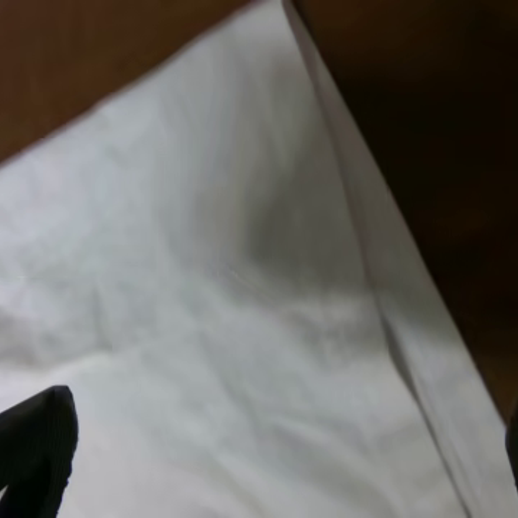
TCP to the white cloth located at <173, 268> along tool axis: 89 mm
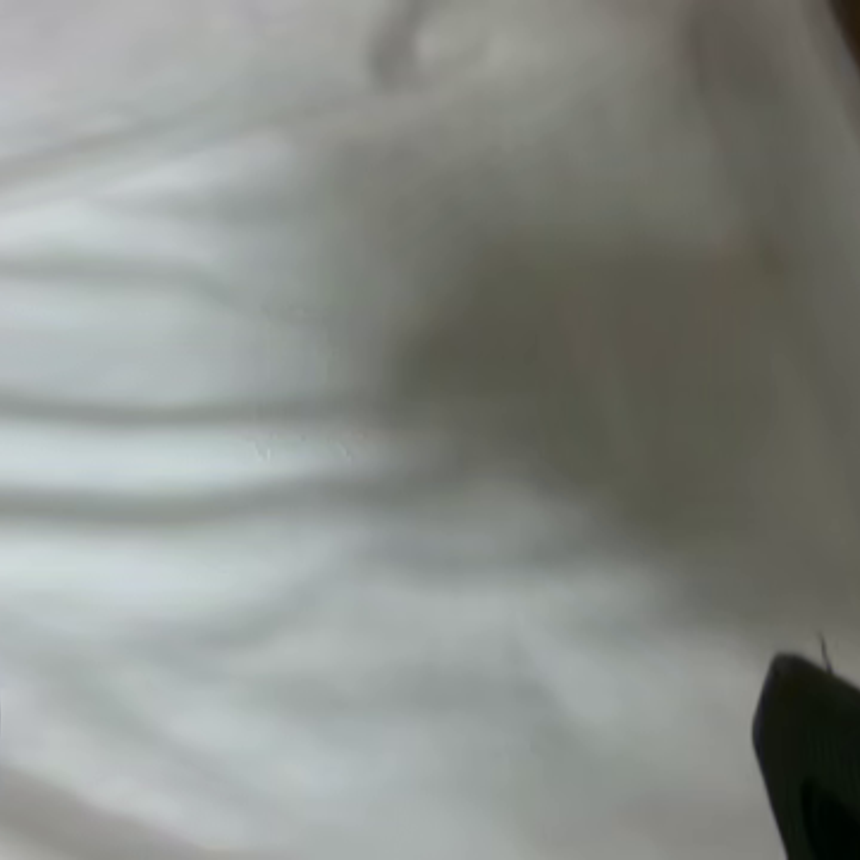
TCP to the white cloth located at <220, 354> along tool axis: 129 mm
